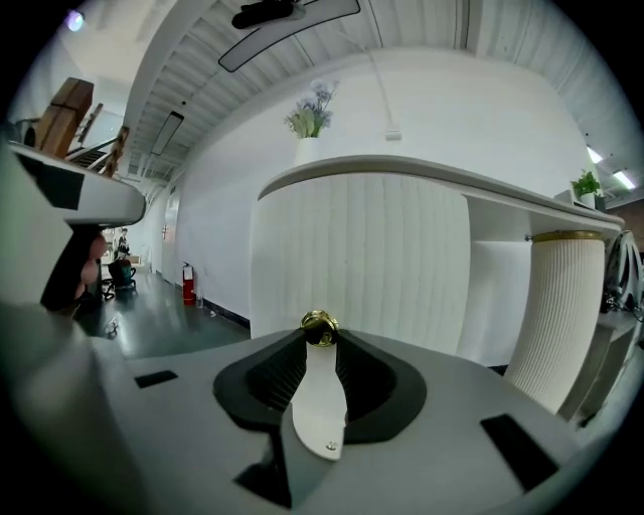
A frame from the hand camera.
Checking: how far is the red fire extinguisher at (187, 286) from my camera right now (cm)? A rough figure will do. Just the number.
139

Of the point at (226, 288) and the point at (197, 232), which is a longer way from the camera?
point at (197, 232)

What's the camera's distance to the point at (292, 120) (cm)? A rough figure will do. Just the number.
33

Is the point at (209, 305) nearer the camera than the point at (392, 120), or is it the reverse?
point at (392, 120)

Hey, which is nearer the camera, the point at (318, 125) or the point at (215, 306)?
point at (318, 125)

